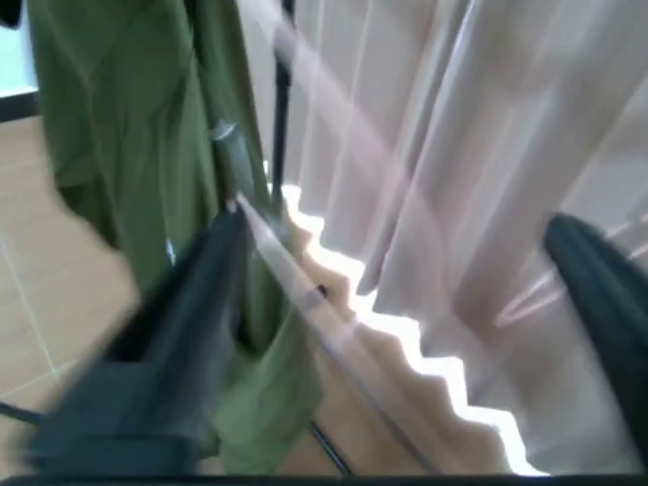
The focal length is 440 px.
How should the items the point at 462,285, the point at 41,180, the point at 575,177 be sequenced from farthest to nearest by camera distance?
the point at 41,180 → the point at 462,285 → the point at 575,177

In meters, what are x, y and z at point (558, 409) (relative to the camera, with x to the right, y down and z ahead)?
(0.476, 0.339, 0.842)

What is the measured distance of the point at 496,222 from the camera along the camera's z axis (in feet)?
2.349

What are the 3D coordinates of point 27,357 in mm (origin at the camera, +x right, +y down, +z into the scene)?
(-696, 270, 1092)

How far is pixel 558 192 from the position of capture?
0.603m

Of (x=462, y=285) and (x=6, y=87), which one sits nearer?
(x=462, y=285)

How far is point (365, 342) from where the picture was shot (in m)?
1.091

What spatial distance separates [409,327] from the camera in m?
1.097

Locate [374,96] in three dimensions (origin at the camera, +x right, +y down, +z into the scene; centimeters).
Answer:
(9.0, -25.5, 75.8)

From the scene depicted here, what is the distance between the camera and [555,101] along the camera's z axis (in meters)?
0.540

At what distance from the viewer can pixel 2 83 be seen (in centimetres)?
149.5

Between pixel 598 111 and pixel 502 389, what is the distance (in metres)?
0.652

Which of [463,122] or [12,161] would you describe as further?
[12,161]

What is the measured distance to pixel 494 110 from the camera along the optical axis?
612 mm

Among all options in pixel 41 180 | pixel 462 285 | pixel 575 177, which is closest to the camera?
pixel 575 177

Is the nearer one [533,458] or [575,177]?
[575,177]

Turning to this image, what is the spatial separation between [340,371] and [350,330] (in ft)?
0.365

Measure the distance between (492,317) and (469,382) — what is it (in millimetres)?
247

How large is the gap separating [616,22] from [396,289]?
28.74 inches

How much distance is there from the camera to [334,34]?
2.456 feet

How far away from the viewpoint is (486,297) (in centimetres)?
82.4

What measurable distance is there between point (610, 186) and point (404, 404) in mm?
666

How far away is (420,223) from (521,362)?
0.346 metres
